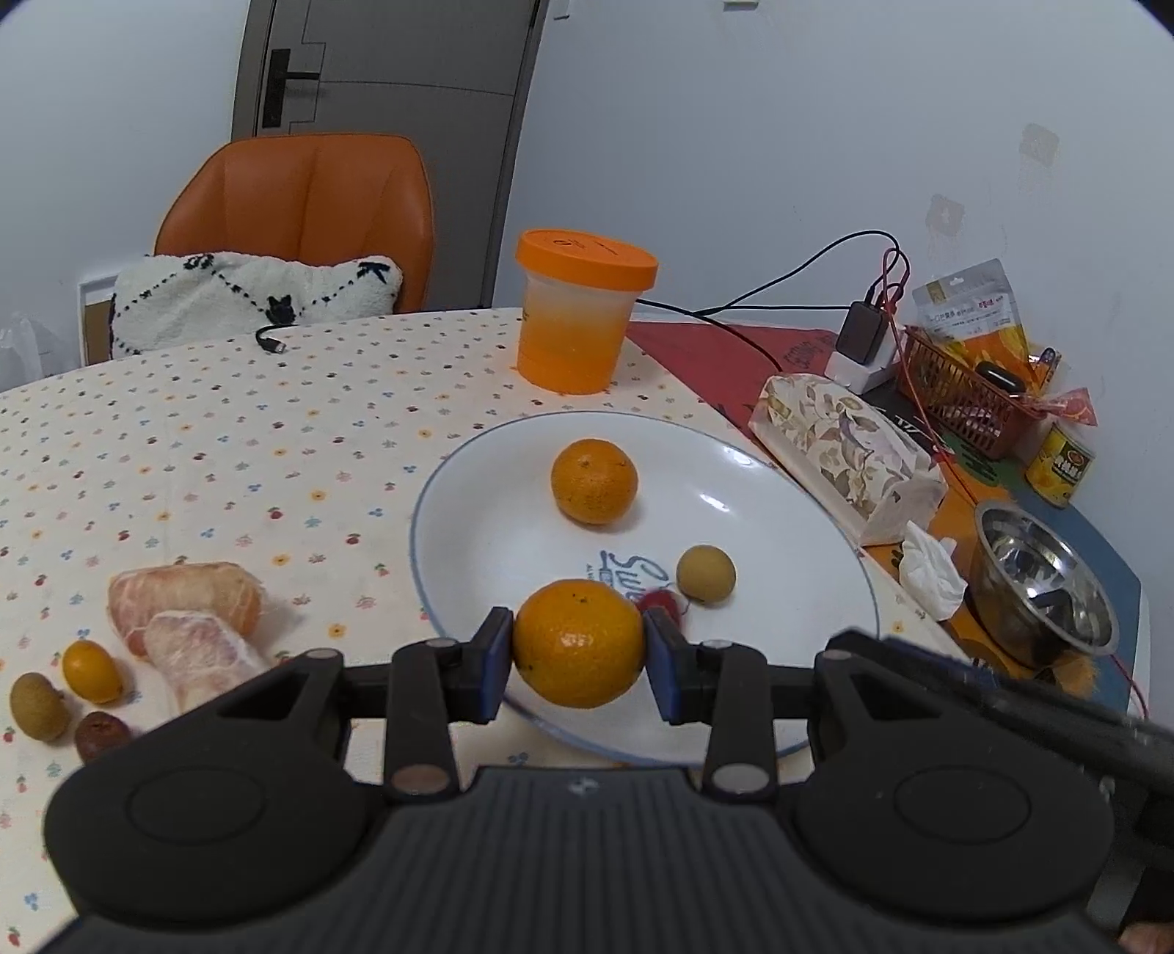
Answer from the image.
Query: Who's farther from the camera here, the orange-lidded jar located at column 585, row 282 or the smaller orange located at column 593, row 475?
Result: The orange-lidded jar.
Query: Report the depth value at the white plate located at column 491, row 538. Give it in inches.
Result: Around 9.5 in.
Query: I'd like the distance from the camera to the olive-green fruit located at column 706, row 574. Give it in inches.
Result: Around 9.2 in.
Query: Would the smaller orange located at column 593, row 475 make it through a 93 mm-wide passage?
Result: Yes.
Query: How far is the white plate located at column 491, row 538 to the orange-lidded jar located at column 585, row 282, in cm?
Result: Around 18.9 cm.
